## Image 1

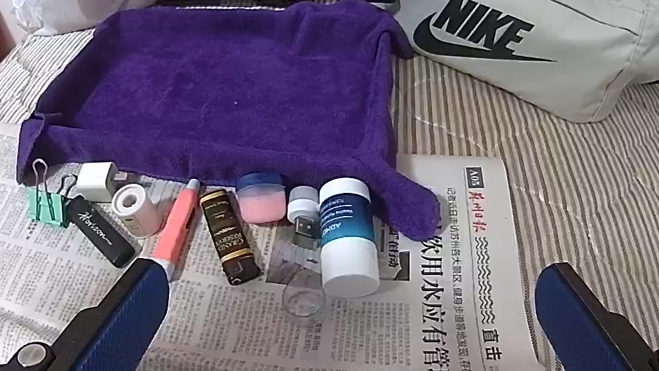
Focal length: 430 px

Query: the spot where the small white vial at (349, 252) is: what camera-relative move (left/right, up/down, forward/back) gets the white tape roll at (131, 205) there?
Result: 16.3 cm to the right, 2.0 cm down and 3.2 cm back
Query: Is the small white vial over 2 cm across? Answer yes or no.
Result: yes
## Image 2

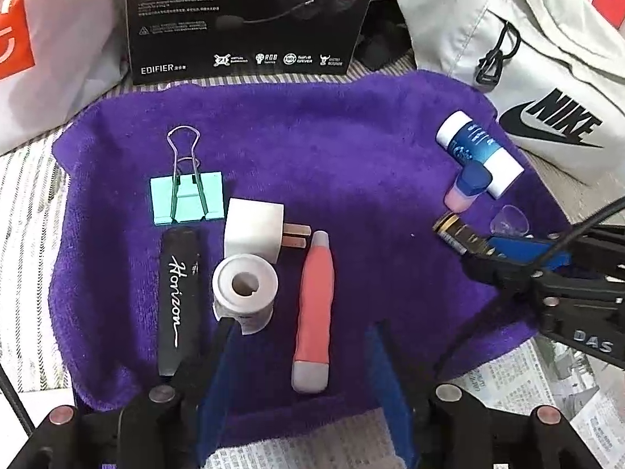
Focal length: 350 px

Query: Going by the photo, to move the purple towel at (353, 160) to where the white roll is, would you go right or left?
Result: left
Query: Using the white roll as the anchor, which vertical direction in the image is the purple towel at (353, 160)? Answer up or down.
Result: up
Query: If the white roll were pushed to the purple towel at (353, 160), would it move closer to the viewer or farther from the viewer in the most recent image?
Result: farther
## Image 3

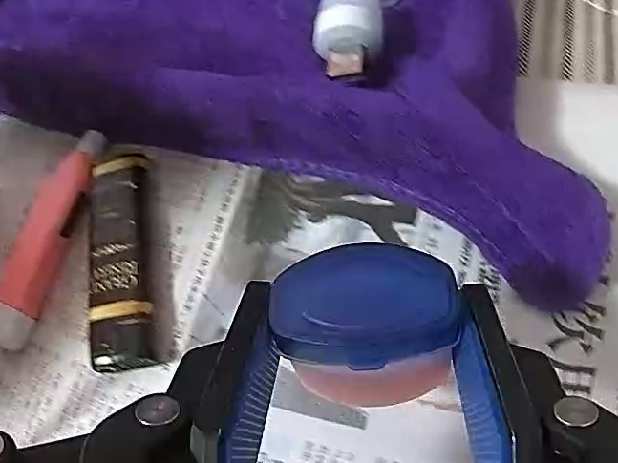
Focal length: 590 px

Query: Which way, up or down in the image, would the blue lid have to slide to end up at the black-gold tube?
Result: up
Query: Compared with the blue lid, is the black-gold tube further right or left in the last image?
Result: left
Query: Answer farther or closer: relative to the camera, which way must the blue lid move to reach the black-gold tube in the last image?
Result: farther
